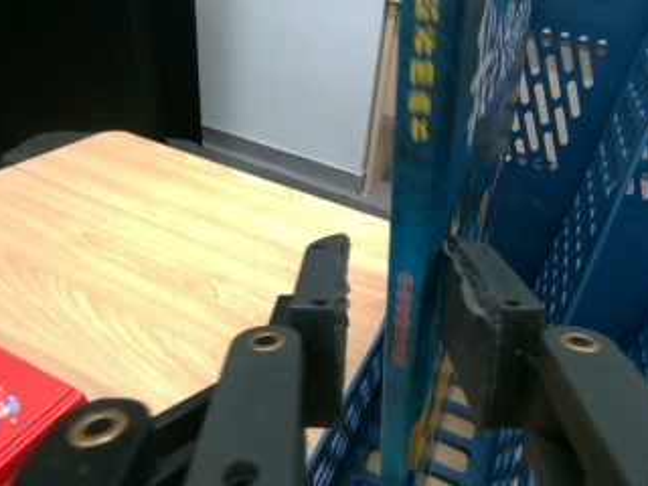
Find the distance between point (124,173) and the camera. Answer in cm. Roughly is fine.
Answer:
I'd estimate 52 centimetres.
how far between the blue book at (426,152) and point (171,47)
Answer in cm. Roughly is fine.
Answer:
My estimate is 159 centimetres.
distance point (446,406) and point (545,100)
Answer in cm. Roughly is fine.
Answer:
Best guess: 21 centimetres.
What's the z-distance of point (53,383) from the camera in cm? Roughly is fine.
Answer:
It's roughly 25 centimetres from the lens.
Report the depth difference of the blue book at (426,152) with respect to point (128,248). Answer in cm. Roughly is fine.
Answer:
About -33 centimetres.
